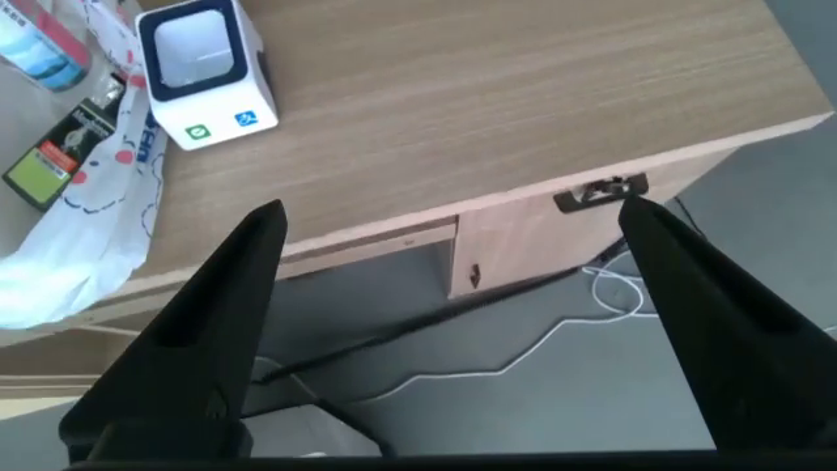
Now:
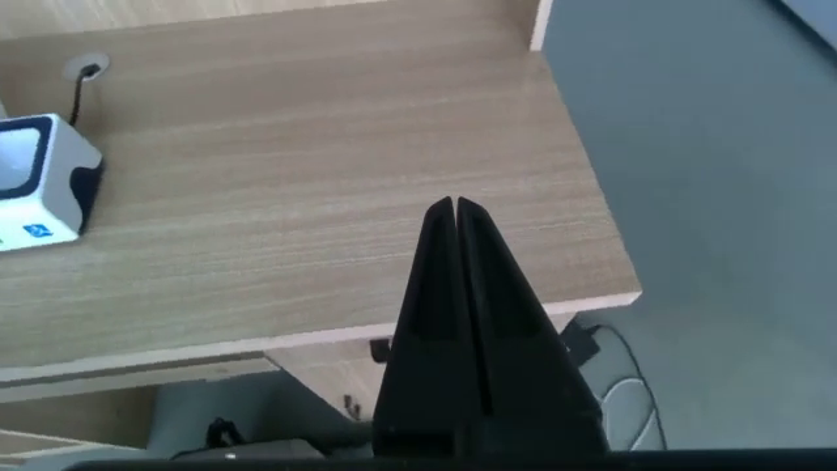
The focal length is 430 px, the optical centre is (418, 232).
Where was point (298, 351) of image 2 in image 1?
[488, 212]
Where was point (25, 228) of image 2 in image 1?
[236, 116]
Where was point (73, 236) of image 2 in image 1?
[275, 121]
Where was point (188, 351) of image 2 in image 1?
[430, 213]
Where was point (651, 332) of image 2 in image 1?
[699, 192]
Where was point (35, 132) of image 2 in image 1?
[217, 14]
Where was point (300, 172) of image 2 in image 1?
[472, 35]
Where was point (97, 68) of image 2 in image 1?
out of view
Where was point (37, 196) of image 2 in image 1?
[251, 79]
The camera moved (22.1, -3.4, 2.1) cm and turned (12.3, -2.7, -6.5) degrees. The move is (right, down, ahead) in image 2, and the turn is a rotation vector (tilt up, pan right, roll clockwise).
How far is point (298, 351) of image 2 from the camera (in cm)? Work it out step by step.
Match in image 1: (488, 212)
Lens distortion: small
Without the rotation = (488, 212) rotated by (-12.3, 2.7, 6.5) degrees = (507, 315)
Shift in x = 507 − 298 = 209 px
Pixels from centre = 507 − 418 = 89 px
Depth = (focal length × move right − pixels from centre × move ahead) ÷ shift = (430 × 22.1 − 89 × 2.1) ÷ 209 = (9503 − 186.9) ÷ 209 = 9316.1 ÷ 209 = 44.6 cm
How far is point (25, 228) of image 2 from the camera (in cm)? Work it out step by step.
Match in image 1: (236, 116)
Lens distortion: small
Without the rotation = (236, 116) rotated by (-12.3, 2.7, 6.5) degrees = (274, 195)
Shift in x = 274 − 25 = 249 px
Pixels from centre = 274 − 418 = -144 px
Depth = (focal length × move right − pixels from centre × move ahead) ÷ shift = (430 × 22.1 − (-144) × 2.1) ÷ 249 = (9503 − (-302.4)) ÷ 249 = 9805.4 ÷ 249 = 39.4 cm
